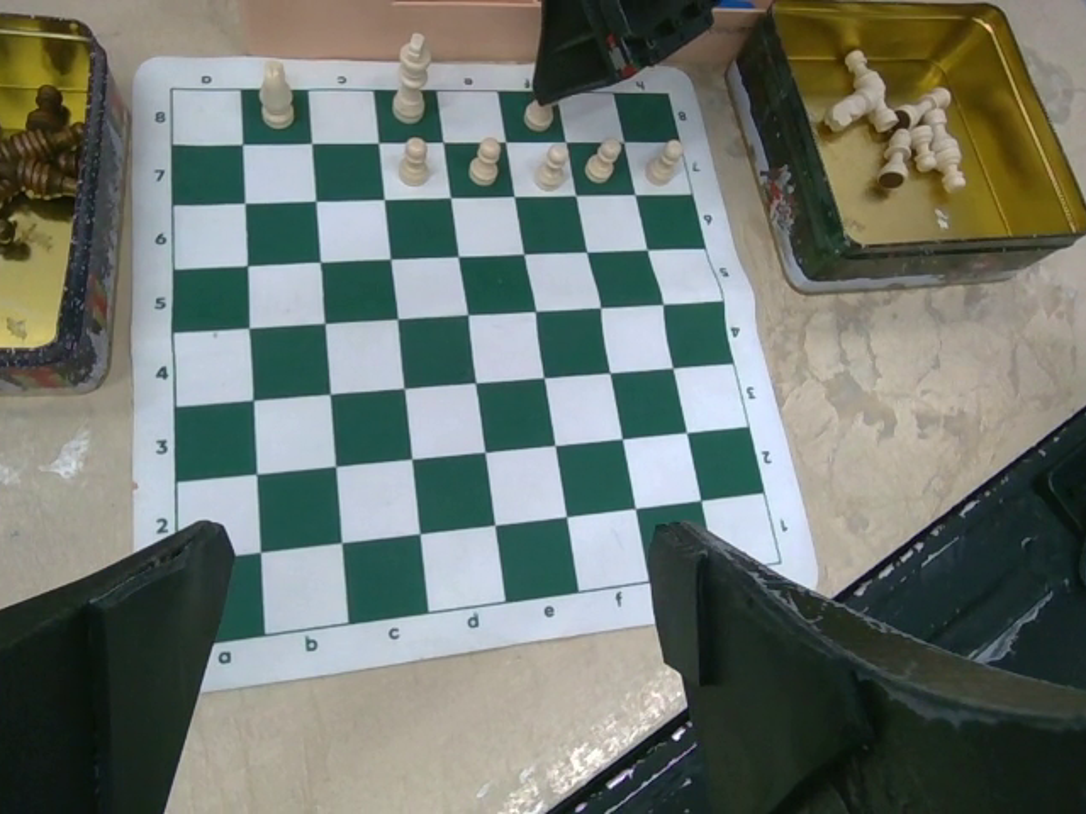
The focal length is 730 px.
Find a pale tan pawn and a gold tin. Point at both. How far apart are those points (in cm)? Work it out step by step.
Pale tan pawn: pixel (604, 160), depth ≈ 41.2 cm
Gold tin: pixel (779, 77), depth ≈ 42.0 cm
Difference across the image ≈ 11.5 cm
Depth difference = 42.0 − 41.2 = 0.8 cm
Total distance = √(difference across the image² + depth difference²) = √(11.5² + 0.8²) = 11.5 cm
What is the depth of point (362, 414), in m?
0.362
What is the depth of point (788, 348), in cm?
42.0
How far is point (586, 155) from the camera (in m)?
0.434
